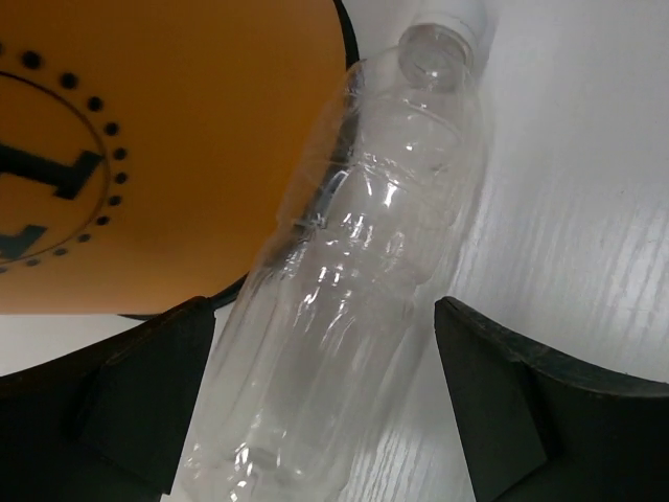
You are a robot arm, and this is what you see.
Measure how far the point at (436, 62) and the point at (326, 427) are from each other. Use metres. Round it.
Approximately 0.17 metres
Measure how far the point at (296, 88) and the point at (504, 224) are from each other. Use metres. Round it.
Approximately 0.10 metres
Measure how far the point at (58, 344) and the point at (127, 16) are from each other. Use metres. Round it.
Approximately 0.23 metres
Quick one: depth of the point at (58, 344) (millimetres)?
Approximately 249 millimetres
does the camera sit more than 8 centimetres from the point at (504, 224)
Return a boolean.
True
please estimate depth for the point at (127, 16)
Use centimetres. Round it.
Approximately 9 centimetres
